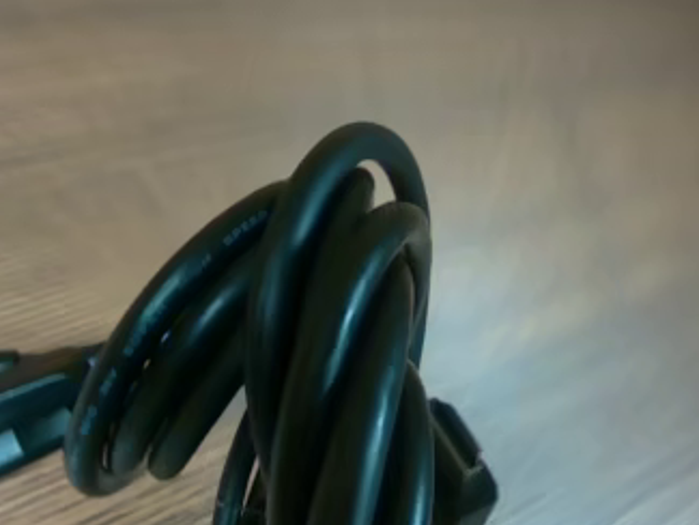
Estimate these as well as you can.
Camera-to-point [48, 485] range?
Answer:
7.3 in
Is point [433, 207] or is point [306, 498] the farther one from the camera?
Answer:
point [433, 207]
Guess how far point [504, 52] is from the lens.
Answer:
12.5 in
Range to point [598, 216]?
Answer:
12.8 in
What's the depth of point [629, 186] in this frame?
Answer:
13.5 in
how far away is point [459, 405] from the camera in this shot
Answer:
10.3 in
